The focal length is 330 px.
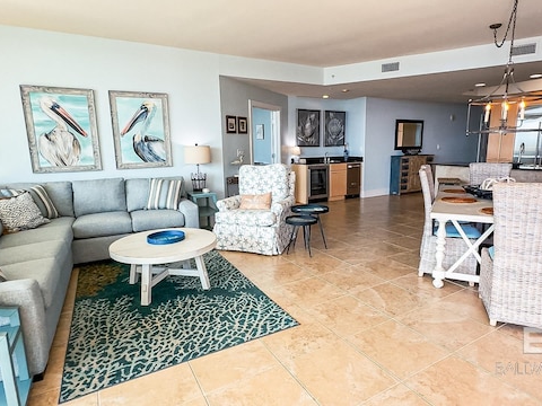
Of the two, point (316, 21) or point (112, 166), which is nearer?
point (316, 21)

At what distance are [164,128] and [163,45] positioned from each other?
111cm

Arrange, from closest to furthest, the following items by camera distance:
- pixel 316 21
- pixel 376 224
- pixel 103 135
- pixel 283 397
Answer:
pixel 283 397, pixel 316 21, pixel 103 135, pixel 376 224

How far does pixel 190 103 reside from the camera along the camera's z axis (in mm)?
4963

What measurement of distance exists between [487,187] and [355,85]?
3342 mm

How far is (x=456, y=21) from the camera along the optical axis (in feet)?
11.8

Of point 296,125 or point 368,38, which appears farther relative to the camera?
point 296,125

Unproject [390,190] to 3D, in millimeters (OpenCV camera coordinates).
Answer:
(3055, -331, 8436)

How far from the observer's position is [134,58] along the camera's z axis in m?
4.54

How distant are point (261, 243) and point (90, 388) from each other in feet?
7.74

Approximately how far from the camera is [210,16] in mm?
3523

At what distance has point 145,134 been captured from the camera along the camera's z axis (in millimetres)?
4725

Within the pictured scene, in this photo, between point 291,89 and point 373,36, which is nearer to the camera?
point 373,36

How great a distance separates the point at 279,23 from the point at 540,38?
330 centimetres

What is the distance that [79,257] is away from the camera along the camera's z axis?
3.75 meters

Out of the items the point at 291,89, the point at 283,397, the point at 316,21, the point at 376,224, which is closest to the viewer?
the point at 283,397

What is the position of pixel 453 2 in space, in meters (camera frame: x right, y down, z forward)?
(1.72, -1.88, 3.08)

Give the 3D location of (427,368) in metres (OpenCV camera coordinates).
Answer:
(0.94, 0.99, 1.96)

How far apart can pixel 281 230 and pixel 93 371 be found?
8.16ft

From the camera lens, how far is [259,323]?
2528 mm

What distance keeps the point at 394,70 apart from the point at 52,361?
5.56 meters

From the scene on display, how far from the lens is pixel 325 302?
282cm

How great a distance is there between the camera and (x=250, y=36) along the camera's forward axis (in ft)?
13.7
